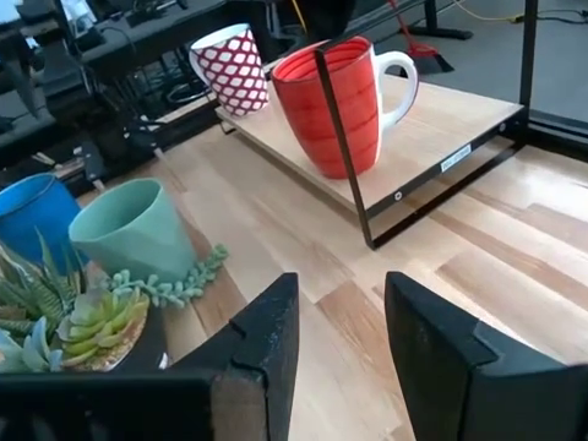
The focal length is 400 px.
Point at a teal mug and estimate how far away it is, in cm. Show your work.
Position in the image: (126, 230)
Endpoints: (94, 260), (178, 218)
Size in pixels = √((178 - 94)² + (260 - 218)²) = 94 px
Physical size ≈ 7.8 cm
Depth = focal length × physical size / size in pixels = 400 × 7.8 / 94 = 33.2 cm
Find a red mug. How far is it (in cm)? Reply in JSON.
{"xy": [355, 66], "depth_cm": 30.1}
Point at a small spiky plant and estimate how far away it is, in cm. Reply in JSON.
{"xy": [32, 293], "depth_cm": 27.3}
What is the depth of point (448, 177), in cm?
39.8
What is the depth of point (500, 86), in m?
2.326
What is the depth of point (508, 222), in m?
0.333
